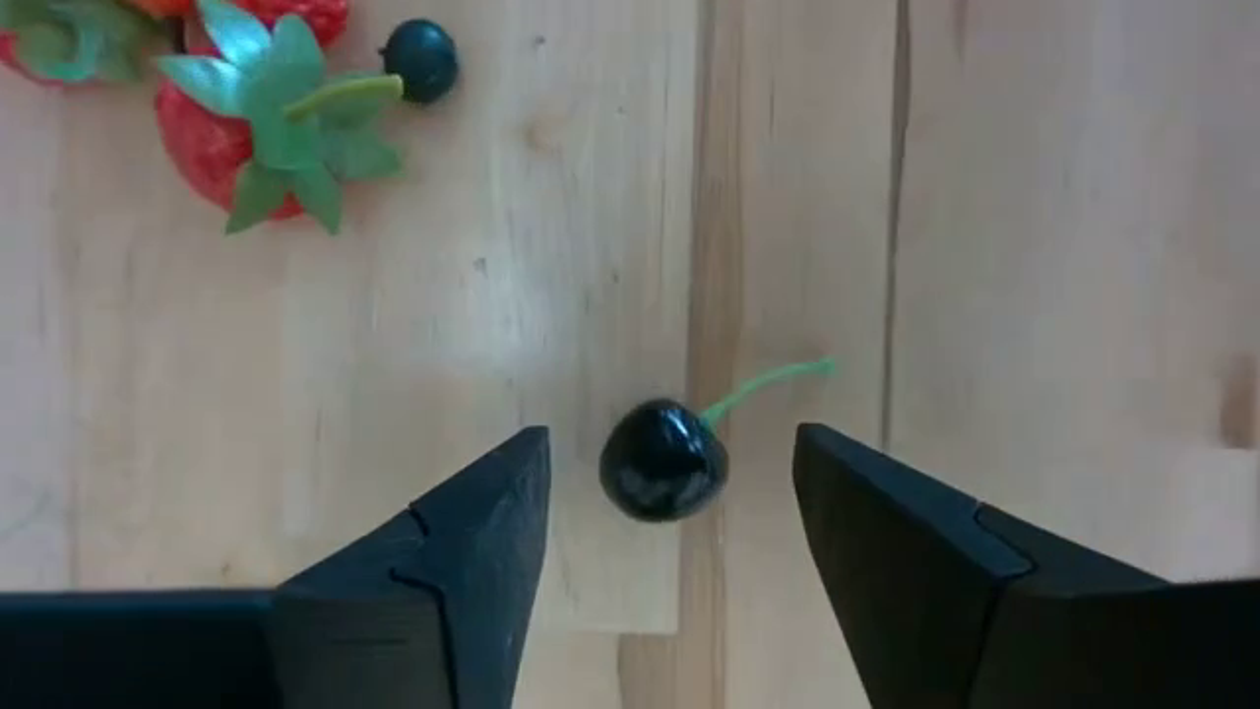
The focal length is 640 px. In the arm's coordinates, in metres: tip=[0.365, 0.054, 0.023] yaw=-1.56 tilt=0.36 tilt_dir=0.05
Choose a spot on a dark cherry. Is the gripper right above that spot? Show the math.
Dark cherry: at (662, 459)
Where the gripper would land: (680, 447)
Error right in the image ≈ -0.004 m
Error up in the image ≈ -0.002 m
Image right, in the arm's axes = (cos(yaw), sin(yaw)) = (cos(-1.56), sin(-1.56)) = (0.011, -1.000)
Image up, in the arm's axes = (-sin(yaw), cos(yaw)) = (1.000, 0.011)
Move = error right × image right + error up × image up = -0.004 × (0.011, -1.000) + (-0.002) × (1.000, 0.011) = (-0.002, 0.004) m
Goal = tip + move = (0.365, 0.054) + (-0.002, 0.004) = (0.363, 0.058) m
Length of the move = √((-0.002)² + 0.004²) = 0.004 m
Lined up (within 0.02 m)? 0.004 < 0.02, so yes
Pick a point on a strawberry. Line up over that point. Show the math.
Strawberry: at (251, 121)
Where the gripper would land: (680, 447)
Error right in the image ≈ -0.074 m
Error up in the image ≈ 0.059 m
Image right, in the arm's axes = (cos(yaw), sin(yaw)) = (cos(-1.56), sin(-1.56)) = (0.011, -1.000)
Image up, in the arm's axes = (-sin(yaw), cos(yaw)) = (1.000, 0.011)
Move = error right × image right + error up × image up = -0.074 × (0.011, -1.000) + 0.059 × (1.000, 0.011) = (0.058, 0.075) m
Goal = tip + move = (0.365, 0.054) + (0.058, 0.075) = (0.423, 0.129) m
Length of the move = √(0.058² + 0.075²) = 0.095 m
Lined up to begin with (within 0.02 m)? 0.095 ≥ 0.02, so no
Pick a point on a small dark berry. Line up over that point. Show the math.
Small dark berry: at (420, 58)
Where the gripper would land: (680, 447)
Error right in the image ≈ -0.051 m
Error up in the image ≈ 0.077 m
Image right, in the arm's axes = (cos(yaw), sin(yaw)) = (cos(-1.56), sin(-1.56)) = (0.011, -1.000)
Image up, in the arm's axes = (-sin(yaw), cos(yaw)) = (1.000, 0.011)
Move = error right × image right + error up × image up = -0.051 × (0.011, -1.000) + 0.077 × (1.000, 0.011) = (0.076, 0.052) m
Goal = tip + move = (0.365, 0.054) + (0.076, 0.052) = (0.441, 0.106) m
Length of the move = √(0.076² + 0.052²) = 0.092 m
Lined up to begin with (within 0.02 m)? 0.092 ≥ 0.02, so no
